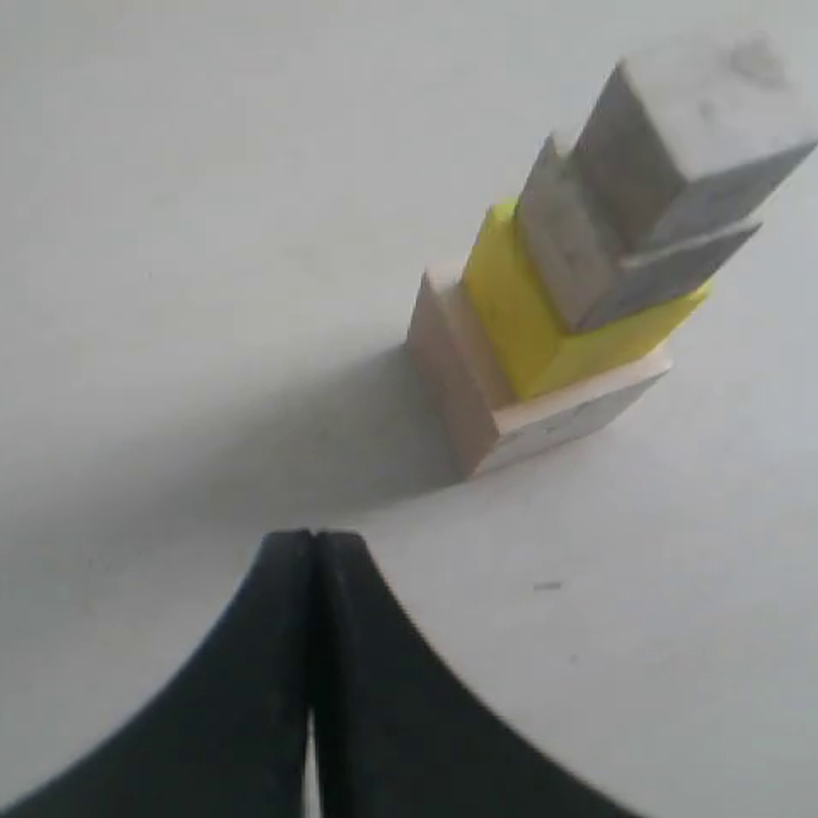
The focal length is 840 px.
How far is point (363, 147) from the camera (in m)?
0.488
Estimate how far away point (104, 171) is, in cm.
48.4
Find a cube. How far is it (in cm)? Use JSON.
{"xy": [699, 126], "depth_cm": 21.8}
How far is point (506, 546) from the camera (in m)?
0.409
